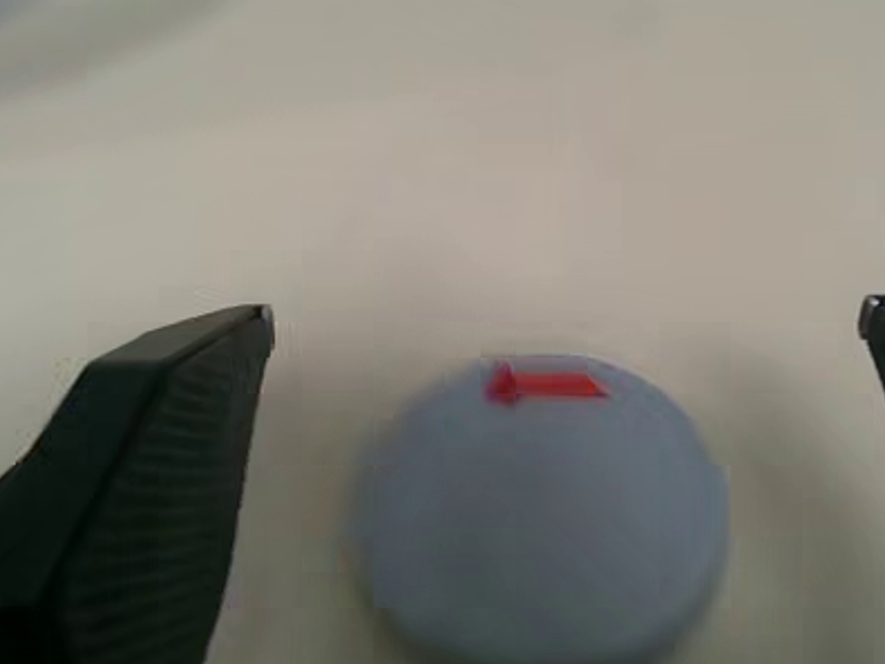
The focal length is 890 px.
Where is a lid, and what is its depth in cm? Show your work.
Position in the image: (544, 524)
Edge pixels: (412, 396), (669, 654)
Apparent span = √((669 - 412)² + (654 - 396)²) = 364 px
True span ≈ 4.7 cm
Depth = focal length · true span / apparent span = 890 · 4.7 / 364 = 11.5 cm
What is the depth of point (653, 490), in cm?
11.1
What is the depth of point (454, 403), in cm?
12.2
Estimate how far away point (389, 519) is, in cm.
11.0
